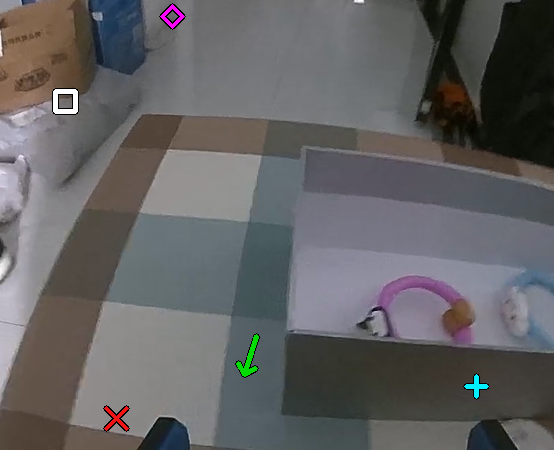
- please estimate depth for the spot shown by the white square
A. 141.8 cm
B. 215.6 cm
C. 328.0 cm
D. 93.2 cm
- D. 93.2 cm
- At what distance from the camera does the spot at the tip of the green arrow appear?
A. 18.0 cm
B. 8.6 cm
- A. 18.0 cm
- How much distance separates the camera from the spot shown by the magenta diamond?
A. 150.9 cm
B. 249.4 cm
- A. 150.9 cm
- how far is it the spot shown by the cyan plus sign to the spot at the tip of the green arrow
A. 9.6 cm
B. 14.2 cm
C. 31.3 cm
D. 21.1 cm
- A. 9.6 cm
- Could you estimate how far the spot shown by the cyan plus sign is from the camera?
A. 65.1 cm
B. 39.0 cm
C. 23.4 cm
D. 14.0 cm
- D. 14.0 cm
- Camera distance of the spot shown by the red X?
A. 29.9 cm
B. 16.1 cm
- B. 16.1 cm
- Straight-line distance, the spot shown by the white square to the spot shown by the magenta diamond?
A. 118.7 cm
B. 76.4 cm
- B. 76.4 cm
